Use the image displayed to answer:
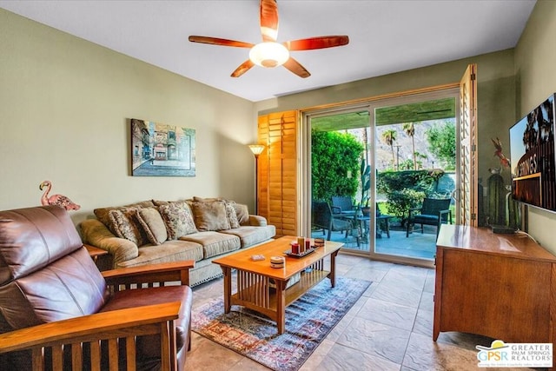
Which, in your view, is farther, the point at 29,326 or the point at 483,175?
the point at 483,175

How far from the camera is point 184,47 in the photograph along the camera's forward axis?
117 inches

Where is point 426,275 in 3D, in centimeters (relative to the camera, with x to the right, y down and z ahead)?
(180, 110, 329)

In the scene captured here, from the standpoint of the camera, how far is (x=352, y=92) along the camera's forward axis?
4070 millimetres

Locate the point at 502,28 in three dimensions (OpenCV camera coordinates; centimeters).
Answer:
(217, -152, 262)

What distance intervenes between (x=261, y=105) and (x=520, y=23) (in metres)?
3.61

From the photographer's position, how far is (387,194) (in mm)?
4004

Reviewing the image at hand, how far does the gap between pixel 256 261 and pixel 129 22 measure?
8.12ft

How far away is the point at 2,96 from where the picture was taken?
2328 mm

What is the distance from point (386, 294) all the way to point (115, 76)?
3.80 meters

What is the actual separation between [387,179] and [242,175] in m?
2.43

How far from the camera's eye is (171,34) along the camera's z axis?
8.90ft

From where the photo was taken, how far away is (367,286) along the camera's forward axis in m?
2.97

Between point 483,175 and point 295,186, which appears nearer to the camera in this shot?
point 483,175

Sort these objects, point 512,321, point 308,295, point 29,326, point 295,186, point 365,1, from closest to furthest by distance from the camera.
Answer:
point 29,326 → point 512,321 → point 365,1 → point 308,295 → point 295,186

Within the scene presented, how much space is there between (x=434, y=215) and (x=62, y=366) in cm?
399

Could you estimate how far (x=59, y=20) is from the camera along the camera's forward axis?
8.19 feet

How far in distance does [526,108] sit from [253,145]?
3419 mm

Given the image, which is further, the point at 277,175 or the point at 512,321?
the point at 277,175

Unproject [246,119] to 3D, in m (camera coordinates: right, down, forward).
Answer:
(-0.58, -1.21, 4.96)

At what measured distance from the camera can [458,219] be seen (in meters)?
3.45

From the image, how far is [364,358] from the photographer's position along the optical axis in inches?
70.7

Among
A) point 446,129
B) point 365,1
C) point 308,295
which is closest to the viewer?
point 365,1
